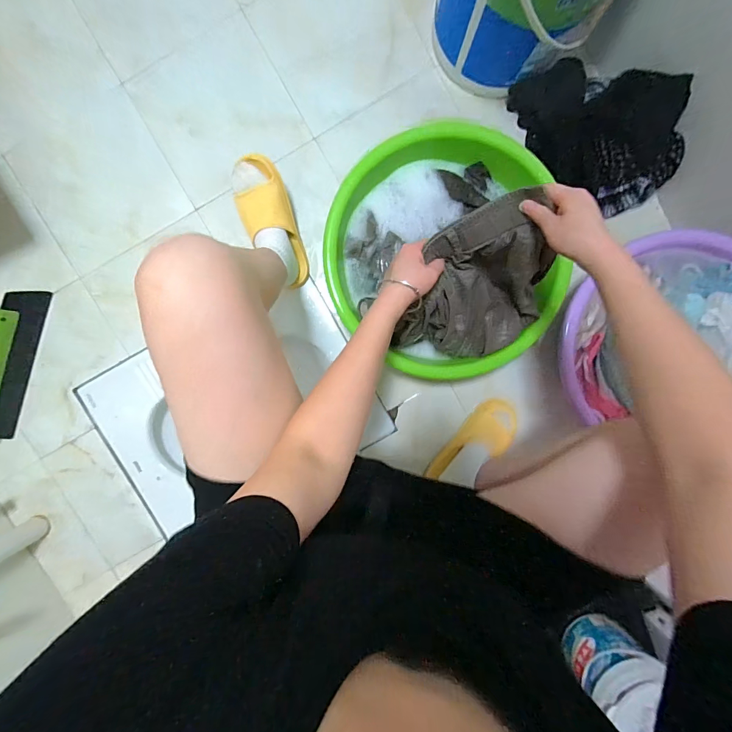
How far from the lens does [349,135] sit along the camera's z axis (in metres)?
0.781

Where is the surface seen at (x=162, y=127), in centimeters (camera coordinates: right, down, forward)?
(-43.8, -51.4, 79.7)

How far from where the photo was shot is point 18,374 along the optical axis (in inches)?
31.67

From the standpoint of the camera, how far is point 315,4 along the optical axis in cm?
78.2

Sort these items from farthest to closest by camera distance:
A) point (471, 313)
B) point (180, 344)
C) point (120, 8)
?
point (120, 8), point (471, 313), point (180, 344)

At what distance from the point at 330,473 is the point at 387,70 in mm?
858

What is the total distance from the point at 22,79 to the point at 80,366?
60.0 centimetres

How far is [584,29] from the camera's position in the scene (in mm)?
612

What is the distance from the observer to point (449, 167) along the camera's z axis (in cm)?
71.1

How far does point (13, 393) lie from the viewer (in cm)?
80.6

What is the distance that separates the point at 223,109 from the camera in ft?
2.652

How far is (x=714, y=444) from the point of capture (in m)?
0.296

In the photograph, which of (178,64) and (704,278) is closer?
(704,278)

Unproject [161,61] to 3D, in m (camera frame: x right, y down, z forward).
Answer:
(-0.440, -0.654, 0.793)

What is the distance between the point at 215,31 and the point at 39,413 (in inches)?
36.20

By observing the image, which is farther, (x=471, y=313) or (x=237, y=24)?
(x=237, y=24)

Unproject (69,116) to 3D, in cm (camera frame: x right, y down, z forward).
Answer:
(-62.1, -52.3, 77.5)

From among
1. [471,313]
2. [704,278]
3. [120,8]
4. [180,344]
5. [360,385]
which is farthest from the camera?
[120,8]

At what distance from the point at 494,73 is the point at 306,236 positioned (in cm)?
48.2

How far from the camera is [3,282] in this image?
2.622ft

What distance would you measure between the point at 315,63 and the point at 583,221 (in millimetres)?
729

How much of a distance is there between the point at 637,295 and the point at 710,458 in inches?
6.19
